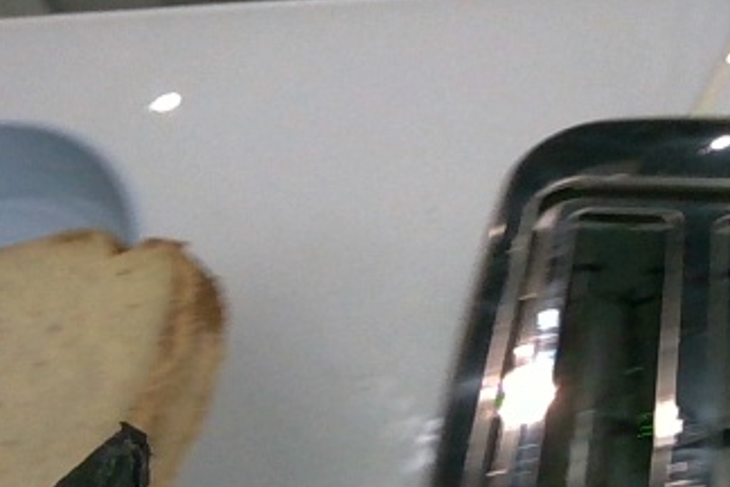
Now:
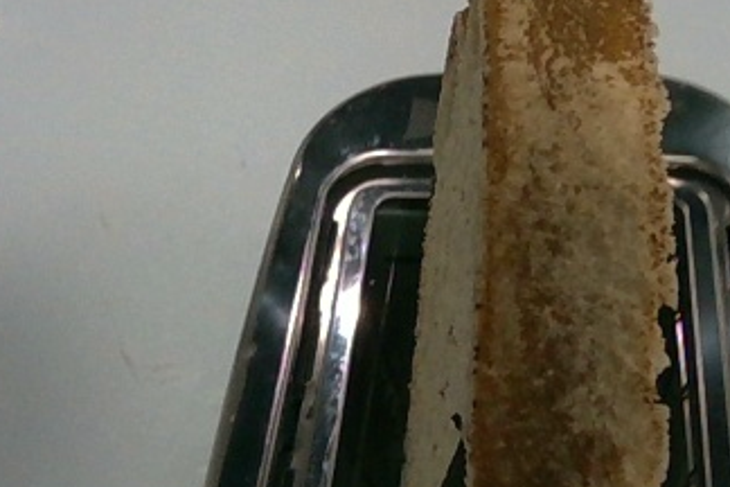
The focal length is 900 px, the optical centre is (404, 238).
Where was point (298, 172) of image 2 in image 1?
[507, 192]
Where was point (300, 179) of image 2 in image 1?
[509, 197]
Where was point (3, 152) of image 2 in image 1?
[229, 197]
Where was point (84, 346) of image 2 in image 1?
[297, 358]
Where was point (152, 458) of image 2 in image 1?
[354, 454]
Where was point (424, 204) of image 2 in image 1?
[614, 220]
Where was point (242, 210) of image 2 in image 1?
[432, 250]
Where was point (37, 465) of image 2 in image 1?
[257, 454]
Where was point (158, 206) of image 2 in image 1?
[360, 245]
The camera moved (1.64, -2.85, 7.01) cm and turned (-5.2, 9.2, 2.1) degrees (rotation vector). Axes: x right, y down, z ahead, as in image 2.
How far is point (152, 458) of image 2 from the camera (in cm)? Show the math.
In image 1: (354, 454)
Lens distortion: small
With the camera's turn undone = (354, 454) rotated by (5.2, -9.2, -2.1) degrees = (215, 377)
Disparity in y = 377 - 458 = -81 px
Pixels from centre = 377 - 238 = 139 px
Depth = (focal length * move down - pixels from centre * move ahead) / disparity = (900 * (-2.85) - 139 * 7.01) / (-81) = (-2565 - 974.39) / (-81) = -3539.39 / (-81) = 43.7 cm
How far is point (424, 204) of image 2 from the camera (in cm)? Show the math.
In image 1: (614, 220)
Lens distortion: small
With the camera's turn undone = (614, 220) rotated by (5.2, -9.2, -2.1) degrees = (464, 134)
Disparity in y = 134 - 204 = -70 px
Pixels from centre = 134 - 238 = -104 px
Depth = (focal length * move down - pixels from centre * move ahead) / disparity = (900 * (-2.85) - (-104) * 7.01) / (-70) = (-2565 - (-729.04)) / (-70) = -1835.96 / (-70) = 26.2 cm
